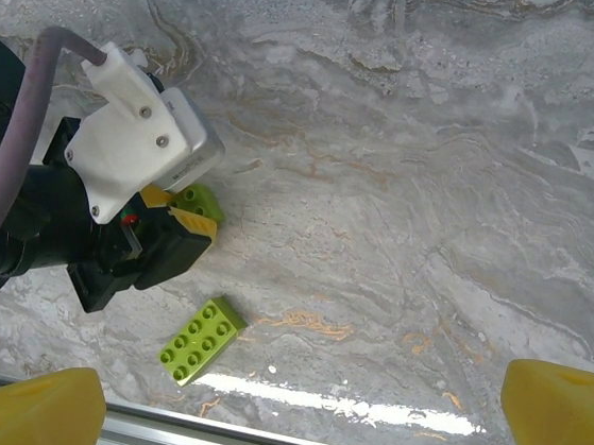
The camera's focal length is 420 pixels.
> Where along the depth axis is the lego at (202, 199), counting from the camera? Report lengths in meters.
Roughly 0.309 metres from the viewpoint.
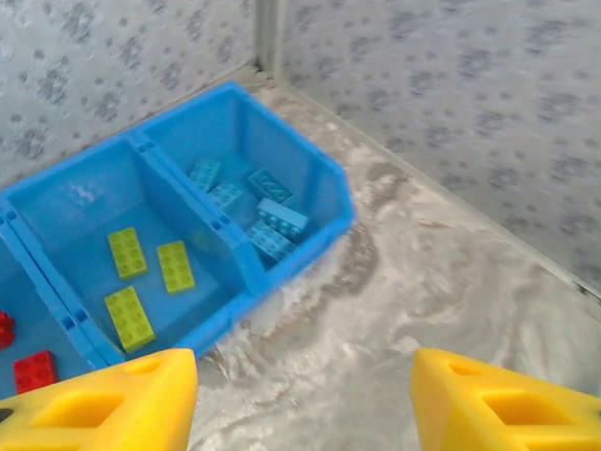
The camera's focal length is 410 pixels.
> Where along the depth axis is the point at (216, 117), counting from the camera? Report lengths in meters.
Roughly 0.537 metres from the viewpoint.
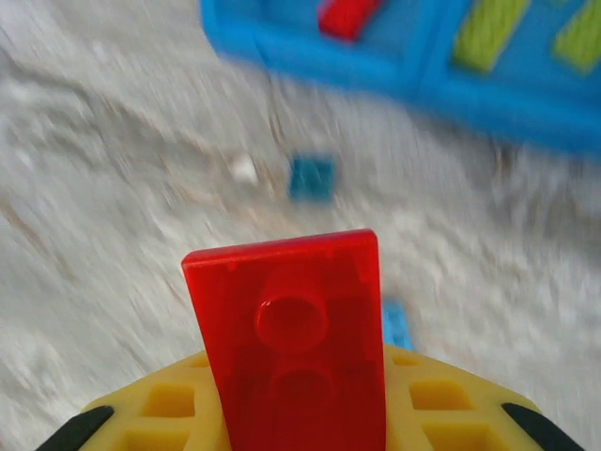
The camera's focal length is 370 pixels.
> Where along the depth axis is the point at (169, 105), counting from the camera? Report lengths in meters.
Roughly 0.311 metres from the viewpoint.
